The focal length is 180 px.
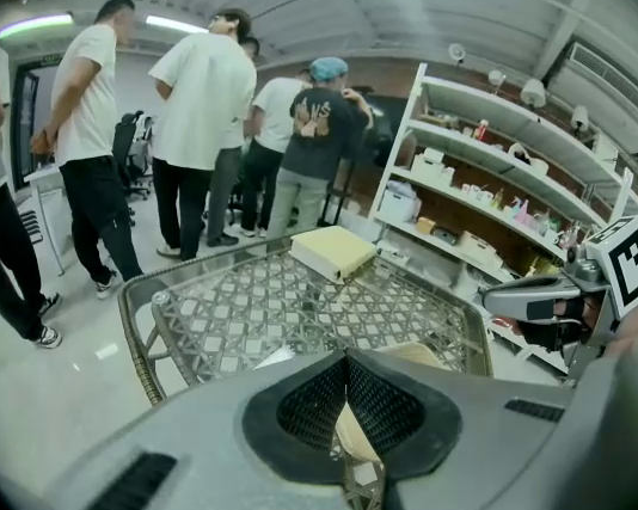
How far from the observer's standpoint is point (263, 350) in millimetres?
233

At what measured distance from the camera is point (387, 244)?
5.210ft

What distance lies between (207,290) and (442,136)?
67.14 inches

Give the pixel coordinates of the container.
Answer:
(354, 443)

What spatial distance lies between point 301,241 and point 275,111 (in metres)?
1.413

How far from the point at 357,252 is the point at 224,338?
35.0 centimetres

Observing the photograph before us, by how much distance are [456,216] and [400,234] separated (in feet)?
2.169

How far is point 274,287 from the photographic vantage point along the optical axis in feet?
1.140

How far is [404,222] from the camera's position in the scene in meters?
1.436

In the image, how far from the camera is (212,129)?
2.605ft

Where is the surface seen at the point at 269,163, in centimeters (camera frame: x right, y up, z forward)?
(-45.0, 81.6, 150.5)

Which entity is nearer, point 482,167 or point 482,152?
point 482,152

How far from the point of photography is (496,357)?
1023mm

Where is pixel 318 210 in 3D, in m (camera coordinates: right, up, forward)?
(-0.007, 0.325, 1.311)

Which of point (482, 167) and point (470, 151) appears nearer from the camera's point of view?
point (470, 151)

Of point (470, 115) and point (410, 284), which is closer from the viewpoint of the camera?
point (410, 284)

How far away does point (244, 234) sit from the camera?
1831mm

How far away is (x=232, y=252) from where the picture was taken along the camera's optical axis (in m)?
0.397
